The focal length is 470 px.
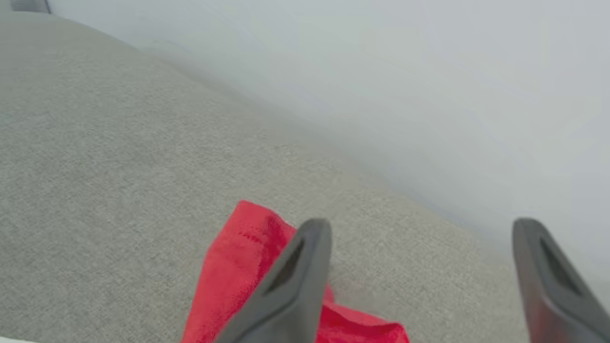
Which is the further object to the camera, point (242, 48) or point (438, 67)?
point (242, 48)

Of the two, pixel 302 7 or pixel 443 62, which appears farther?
pixel 302 7

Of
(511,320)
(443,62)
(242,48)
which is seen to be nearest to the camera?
(511,320)

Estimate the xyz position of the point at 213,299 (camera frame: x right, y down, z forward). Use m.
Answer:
(-0.043, 0.062, 0.235)

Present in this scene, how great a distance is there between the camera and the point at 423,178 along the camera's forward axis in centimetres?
53.7

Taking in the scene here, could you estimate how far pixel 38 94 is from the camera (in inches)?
18.76

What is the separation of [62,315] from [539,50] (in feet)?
1.30

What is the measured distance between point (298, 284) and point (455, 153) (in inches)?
17.11

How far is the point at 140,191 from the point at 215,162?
0.206ft

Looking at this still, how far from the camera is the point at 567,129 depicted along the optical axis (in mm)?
388

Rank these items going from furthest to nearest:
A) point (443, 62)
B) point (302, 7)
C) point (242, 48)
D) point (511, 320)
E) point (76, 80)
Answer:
1. point (242, 48)
2. point (302, 7)
3. point (76, 80)
4. point (443, 62)
5. point (511, 320)

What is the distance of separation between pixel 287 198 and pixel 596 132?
275 mm

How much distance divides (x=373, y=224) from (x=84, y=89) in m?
0.31

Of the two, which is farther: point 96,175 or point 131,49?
point 131,49

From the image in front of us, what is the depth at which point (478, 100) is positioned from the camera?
1.458 ft

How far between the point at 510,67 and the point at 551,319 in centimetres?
38.5

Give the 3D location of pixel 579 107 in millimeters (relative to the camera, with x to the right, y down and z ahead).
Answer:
(240, -59, 373)

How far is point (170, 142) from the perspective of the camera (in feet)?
1.39

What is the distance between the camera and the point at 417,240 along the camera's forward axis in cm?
34.3

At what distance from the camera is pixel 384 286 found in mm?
299

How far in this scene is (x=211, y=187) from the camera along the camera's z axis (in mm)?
377

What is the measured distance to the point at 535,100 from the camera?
0.40 m

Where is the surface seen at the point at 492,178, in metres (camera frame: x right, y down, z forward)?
(0.198, 0.006, 0.468)
